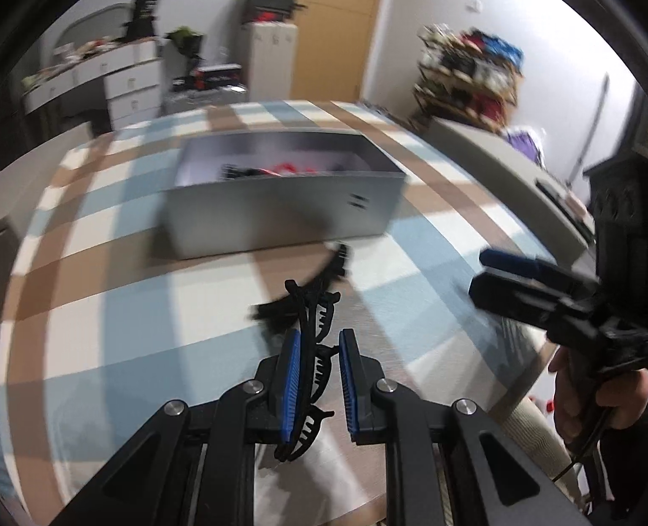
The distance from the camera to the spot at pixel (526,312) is 8.8 centimetres.
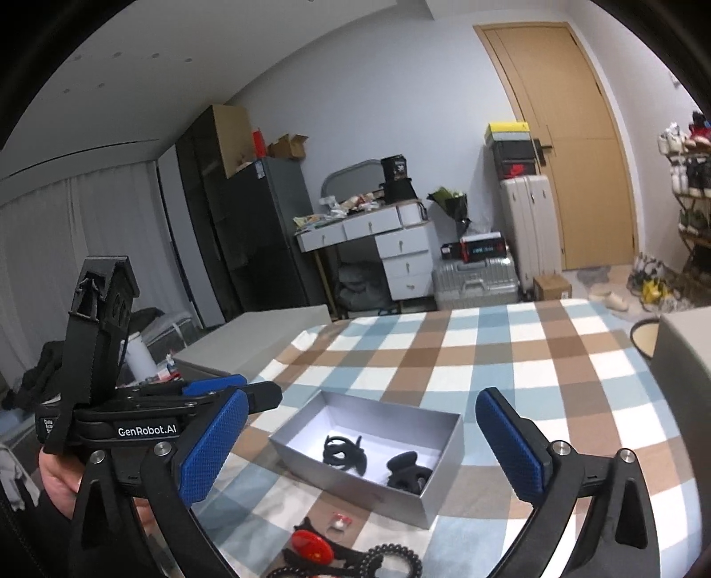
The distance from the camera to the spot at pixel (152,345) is 130.4 centimetres.
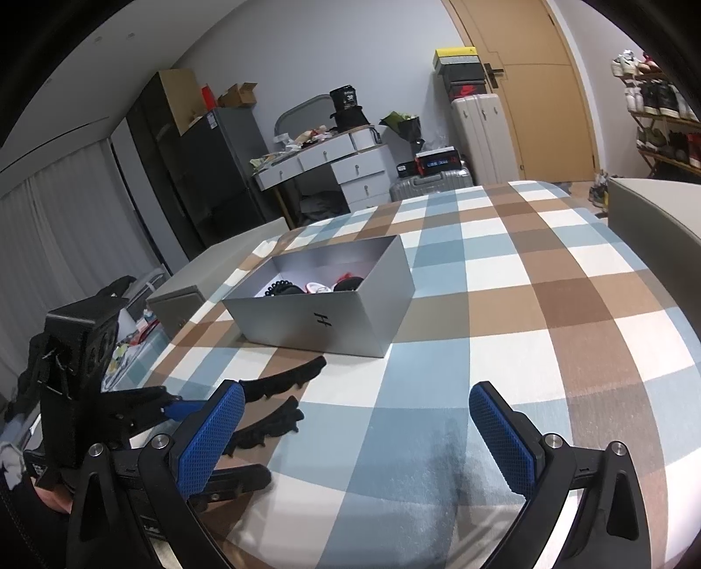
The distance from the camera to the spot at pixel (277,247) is 63.9 centimetres.
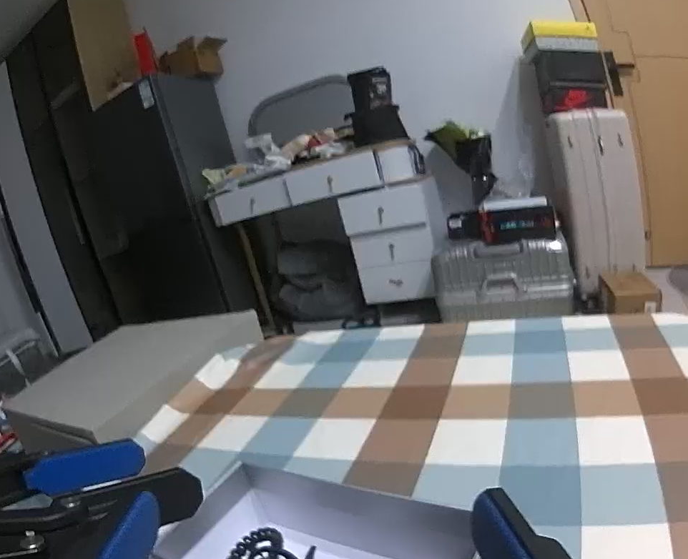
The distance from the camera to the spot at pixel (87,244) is 238.5 centimetres.
